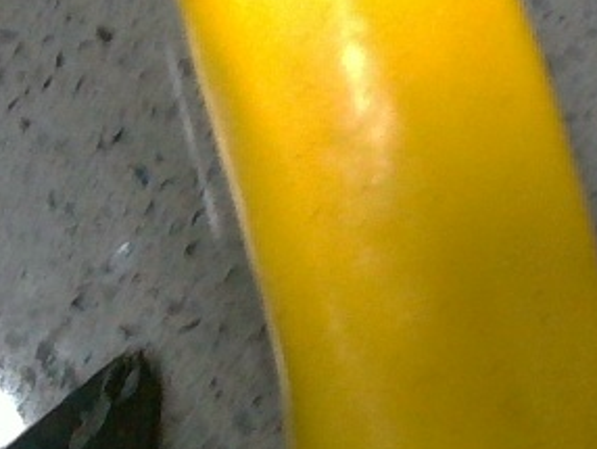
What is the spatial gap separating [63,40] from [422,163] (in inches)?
2.38

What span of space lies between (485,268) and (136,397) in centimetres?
4.5

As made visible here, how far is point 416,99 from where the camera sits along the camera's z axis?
0.080 m

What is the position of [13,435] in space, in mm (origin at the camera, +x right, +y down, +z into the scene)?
(-34, 26, 107)

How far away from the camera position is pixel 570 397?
0.265 ft

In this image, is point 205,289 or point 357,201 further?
point 205,289

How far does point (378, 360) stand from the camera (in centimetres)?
7.8

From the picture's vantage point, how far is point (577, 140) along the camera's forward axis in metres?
0.126

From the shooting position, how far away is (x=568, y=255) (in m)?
0.084

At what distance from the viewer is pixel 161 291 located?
0.375 feet

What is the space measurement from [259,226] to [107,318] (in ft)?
0.118

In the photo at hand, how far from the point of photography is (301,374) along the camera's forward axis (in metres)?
0.084

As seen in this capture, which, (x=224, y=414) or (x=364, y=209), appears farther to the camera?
(x=224, y=414)

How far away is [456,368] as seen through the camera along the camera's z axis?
0.078 m

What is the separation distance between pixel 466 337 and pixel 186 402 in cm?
4.8

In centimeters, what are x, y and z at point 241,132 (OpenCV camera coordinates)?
(-0.6, -0.9, 8.5)

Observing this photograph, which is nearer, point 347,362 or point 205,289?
point 347,362

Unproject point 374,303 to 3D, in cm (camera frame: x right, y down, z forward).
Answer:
(0.7, 0.7, 7.9)

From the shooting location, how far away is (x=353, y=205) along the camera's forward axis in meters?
0.079
